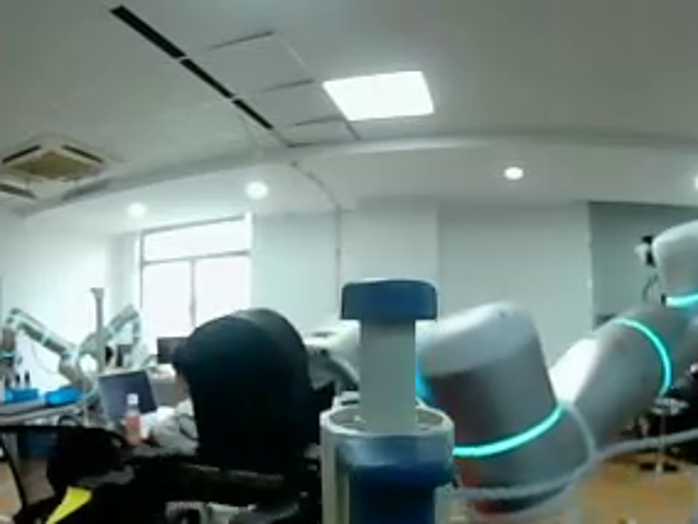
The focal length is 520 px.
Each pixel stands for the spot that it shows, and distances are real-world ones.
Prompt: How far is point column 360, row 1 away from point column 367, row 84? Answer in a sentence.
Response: Point column 360, row 1 and point column 367, row 84 sit about 0.82 m from each other.

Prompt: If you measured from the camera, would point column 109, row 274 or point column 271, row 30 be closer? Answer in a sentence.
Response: Between point column 271, row 30 and point column 109, row 274, the nearer to the camera turns out to be point column 271, row 30.

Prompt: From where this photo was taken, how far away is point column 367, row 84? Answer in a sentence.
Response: Seen from the camera, point column 367, row 84 lies at a depth of 3.01 m.

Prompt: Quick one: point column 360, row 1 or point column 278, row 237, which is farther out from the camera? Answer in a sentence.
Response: When point column 278, row 237 and point column 360, row 1 are compared by camera distance, the farther is point column 278, row 237.

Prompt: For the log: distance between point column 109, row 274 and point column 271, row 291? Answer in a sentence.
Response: Point column 271, row 291 lies at a distance from point column 109, row 274 of about 2.24 m.

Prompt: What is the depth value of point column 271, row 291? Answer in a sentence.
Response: The range from the camera to point column 271, row 291 is 5.66 m.

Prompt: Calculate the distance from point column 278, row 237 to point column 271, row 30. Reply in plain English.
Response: Straight-line distance, point column 278, row 237 to point column 271, row 30: 3.44 m.

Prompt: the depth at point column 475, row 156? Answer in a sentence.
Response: Along the camera's viewing axis, point column 475, row 156 is 4.03 m out.

